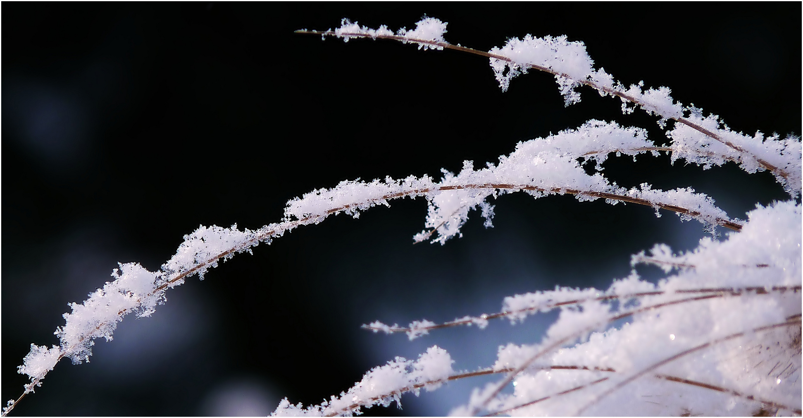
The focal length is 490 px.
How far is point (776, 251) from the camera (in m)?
0.122
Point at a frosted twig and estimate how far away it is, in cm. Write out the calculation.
Pixel: (563, 303)
Edge pixels: (367, 329), (800, 287)
Apparent size = sqrt((800 - 367)**2 + (329 - 287)**2) = 435 px
Actual size ~ 10.5 cm
Depth = focal length * actual size / apparent size = 490 * 10.5 / 435 = 11.8 cm
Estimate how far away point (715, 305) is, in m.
0.116
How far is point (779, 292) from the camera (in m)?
0.114
